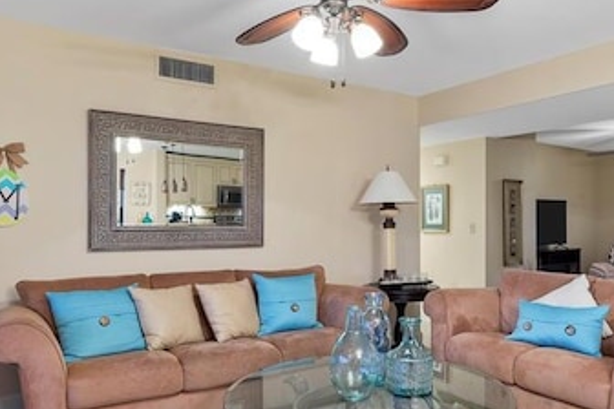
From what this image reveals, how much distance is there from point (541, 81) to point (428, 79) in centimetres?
97

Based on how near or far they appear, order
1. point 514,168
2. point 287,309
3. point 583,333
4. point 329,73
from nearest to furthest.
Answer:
point 583,333 → point 287,309 → point 329,73 → point 514,168

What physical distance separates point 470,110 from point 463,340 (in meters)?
2.08

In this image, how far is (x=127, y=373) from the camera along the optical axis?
2.92m

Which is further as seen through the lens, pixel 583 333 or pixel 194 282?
pixel 194 282

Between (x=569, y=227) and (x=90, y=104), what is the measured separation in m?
6.69

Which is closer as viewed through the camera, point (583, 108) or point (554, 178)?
point (583, 108)

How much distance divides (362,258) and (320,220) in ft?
1.83

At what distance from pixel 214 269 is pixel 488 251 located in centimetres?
365

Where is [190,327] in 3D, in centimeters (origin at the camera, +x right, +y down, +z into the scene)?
(-69, 75, 348)

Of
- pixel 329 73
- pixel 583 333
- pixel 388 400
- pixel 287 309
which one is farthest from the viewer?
pixel 329 73

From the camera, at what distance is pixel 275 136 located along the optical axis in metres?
4.47

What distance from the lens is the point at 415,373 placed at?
2.29 meters

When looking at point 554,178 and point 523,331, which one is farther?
point 554,178

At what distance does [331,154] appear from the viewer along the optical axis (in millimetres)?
4754

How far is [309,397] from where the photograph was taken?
95.1 inches

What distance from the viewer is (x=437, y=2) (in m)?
2.16

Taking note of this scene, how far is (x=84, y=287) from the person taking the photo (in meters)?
3.49

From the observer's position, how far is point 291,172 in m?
4.55

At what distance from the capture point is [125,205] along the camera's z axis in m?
3.91

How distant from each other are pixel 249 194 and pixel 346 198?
0.92 meters

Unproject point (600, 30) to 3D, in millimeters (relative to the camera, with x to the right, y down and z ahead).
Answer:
(1822, -1083, 3272)

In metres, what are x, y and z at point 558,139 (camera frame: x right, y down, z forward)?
(3.33, -0.86, 7.03)
